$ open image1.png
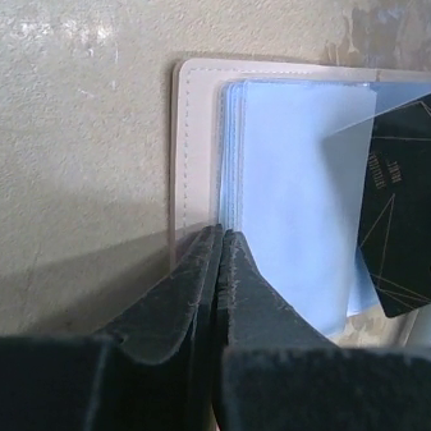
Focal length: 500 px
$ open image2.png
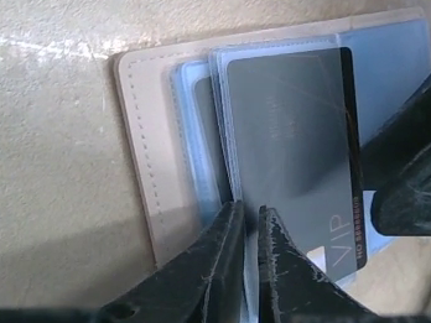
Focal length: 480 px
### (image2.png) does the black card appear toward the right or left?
Right.

